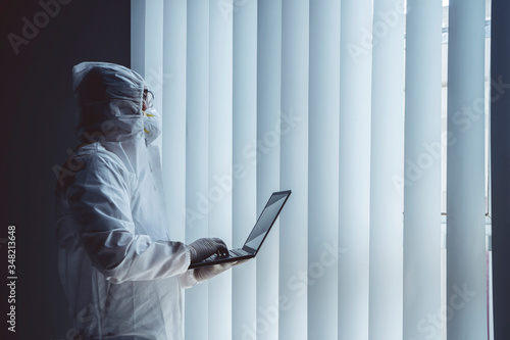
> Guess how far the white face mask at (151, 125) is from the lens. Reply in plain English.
The range from the camera to the white face mask at (151, 125) is 6.9 feet.
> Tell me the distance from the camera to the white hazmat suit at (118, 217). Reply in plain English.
From the look of it, the white hazmat suit at (118, 217) is 5.8 feet from the camera.
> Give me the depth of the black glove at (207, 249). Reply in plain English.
The range from the camera to the black glove at (207, 249) is 6.2 feet.
